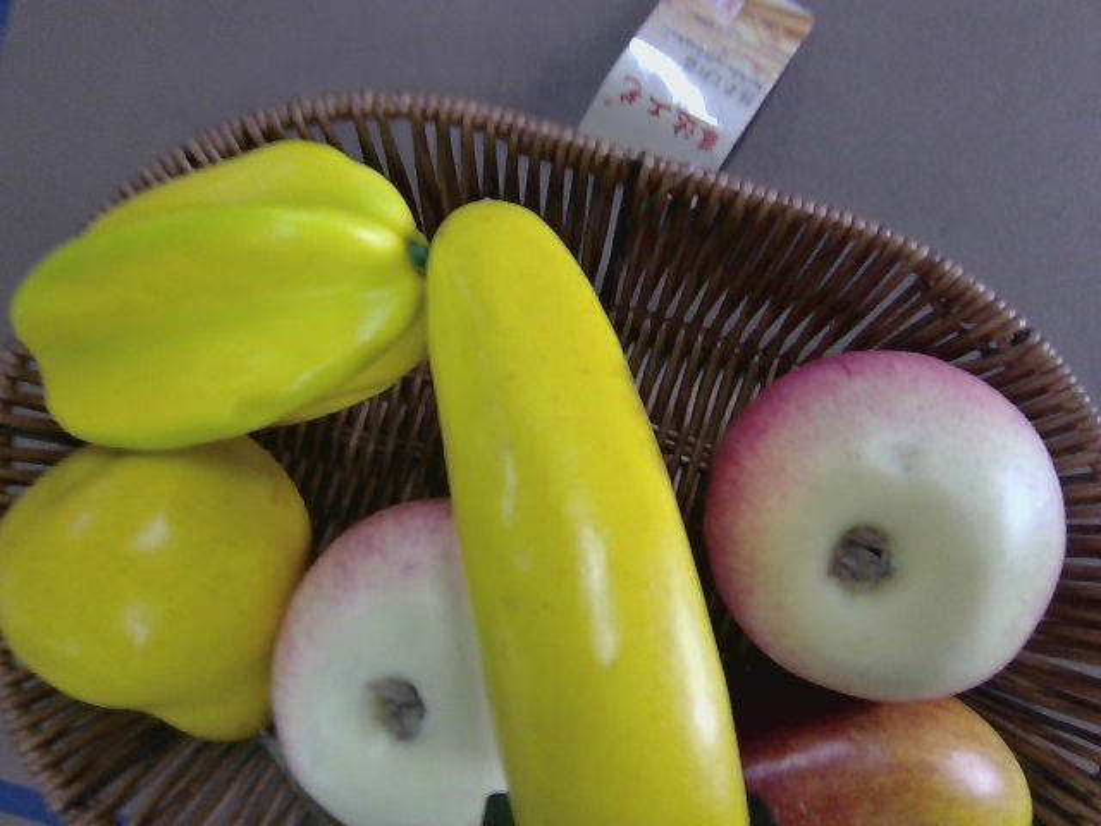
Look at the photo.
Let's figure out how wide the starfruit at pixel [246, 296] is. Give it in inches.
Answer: 2.4in
